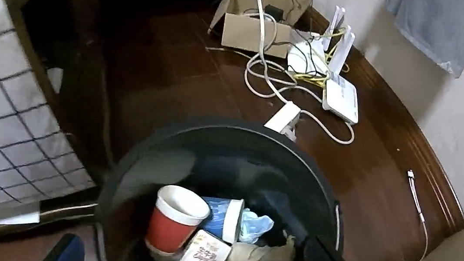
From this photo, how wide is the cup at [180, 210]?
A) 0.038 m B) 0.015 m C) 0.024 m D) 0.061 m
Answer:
D) 0.061 m
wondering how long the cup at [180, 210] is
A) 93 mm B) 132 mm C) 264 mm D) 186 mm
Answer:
A) 93 mm
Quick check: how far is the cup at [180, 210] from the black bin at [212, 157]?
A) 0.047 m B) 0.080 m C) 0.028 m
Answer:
B) 0.080 m
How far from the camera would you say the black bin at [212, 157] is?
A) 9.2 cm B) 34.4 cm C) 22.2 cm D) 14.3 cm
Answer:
B) 34.4 cm
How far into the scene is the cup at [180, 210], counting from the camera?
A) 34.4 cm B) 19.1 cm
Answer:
A) 34.4 cm
